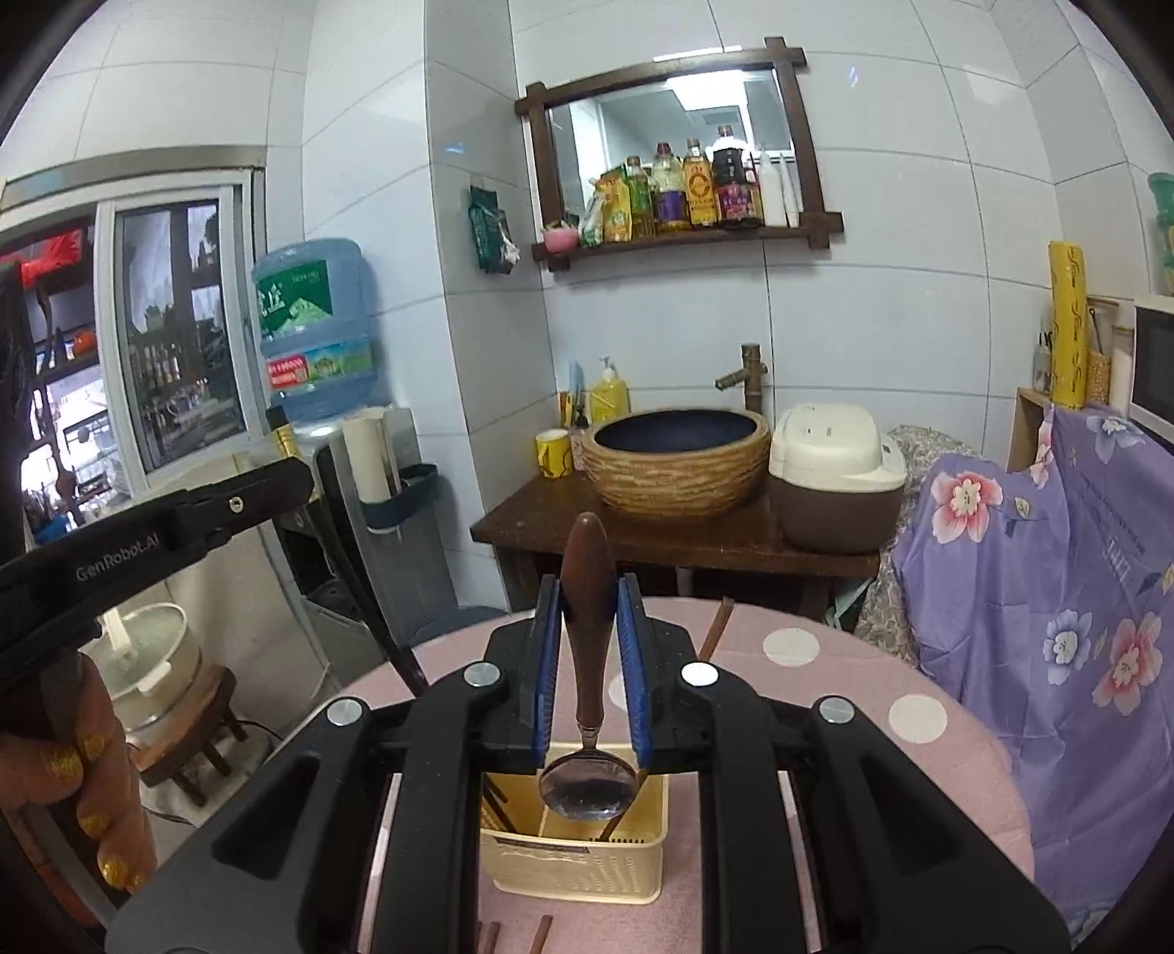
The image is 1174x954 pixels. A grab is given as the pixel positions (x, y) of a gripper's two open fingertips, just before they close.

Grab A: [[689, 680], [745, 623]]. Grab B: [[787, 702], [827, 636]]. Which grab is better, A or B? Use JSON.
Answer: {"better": "A", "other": "misses"}

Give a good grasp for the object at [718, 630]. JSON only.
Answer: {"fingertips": [[698, 642], [742, 658]]}

